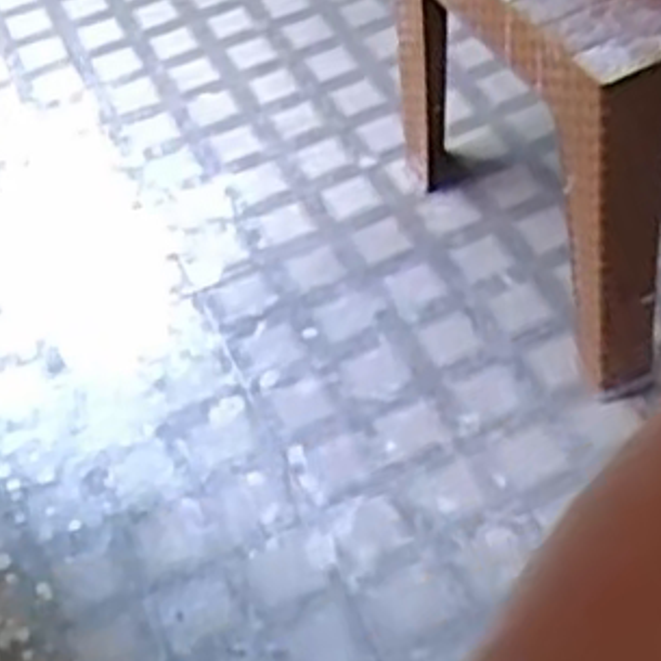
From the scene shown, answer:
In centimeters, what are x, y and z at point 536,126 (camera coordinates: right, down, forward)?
(29.1, -28.7, 179.7)

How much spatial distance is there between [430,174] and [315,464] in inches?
17.91

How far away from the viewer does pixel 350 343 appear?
5.125ft

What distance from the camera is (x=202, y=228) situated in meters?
1.679

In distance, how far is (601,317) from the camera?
1.354m

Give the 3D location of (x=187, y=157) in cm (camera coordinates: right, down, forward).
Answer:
(-19.6, -23.8, 177.1)

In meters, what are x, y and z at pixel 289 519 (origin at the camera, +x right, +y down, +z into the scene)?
(-0.043, 0.202, 1.424)

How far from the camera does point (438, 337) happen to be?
1553 mm

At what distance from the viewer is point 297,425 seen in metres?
1.493

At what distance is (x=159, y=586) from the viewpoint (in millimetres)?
1391

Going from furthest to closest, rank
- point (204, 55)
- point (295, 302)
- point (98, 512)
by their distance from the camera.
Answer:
point (204, 55)
point (295, 302)
point (98, 512)

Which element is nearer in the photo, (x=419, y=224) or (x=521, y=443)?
(x=521, y=443)

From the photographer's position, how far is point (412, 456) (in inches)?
57.52

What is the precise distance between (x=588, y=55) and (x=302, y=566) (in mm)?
606

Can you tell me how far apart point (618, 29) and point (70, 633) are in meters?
0.816

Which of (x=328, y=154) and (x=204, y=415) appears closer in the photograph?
(x=204, y=415)

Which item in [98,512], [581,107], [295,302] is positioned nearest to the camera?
[581,107]

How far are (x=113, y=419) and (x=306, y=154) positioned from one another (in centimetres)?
47.0

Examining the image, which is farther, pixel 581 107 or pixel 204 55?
pixel 204 55

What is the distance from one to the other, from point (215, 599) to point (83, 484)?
21.1 cm

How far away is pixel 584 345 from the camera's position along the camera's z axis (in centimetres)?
142.7

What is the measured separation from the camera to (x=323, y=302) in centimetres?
161.3

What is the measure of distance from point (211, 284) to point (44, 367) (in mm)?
226
